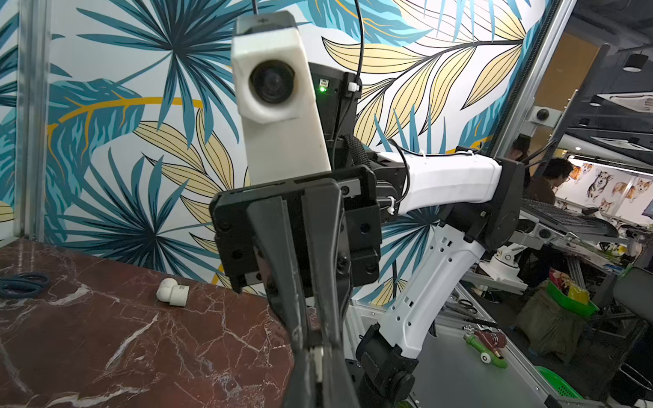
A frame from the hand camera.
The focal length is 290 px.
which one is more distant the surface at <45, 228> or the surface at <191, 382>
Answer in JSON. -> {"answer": "surface at <45, 228>"}
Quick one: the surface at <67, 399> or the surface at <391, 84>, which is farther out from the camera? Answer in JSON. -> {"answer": "surface at <391, 84>"}
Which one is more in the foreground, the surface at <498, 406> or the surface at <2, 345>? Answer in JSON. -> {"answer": "surface at <2, 345>"}
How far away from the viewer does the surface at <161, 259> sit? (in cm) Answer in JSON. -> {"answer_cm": 72.4}
